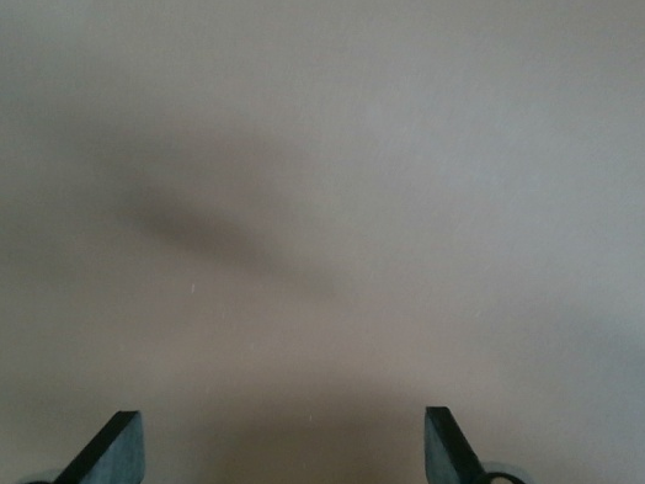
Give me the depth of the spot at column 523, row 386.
38.8 centimetres
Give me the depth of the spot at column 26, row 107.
31.5 centimetres
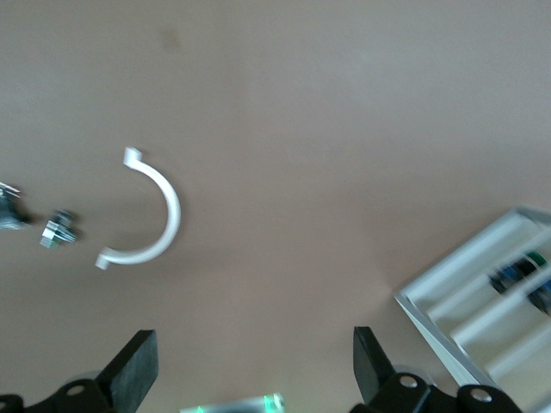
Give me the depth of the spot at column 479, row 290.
52.2 centimetres
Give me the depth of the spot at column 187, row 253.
55.0 centimetres
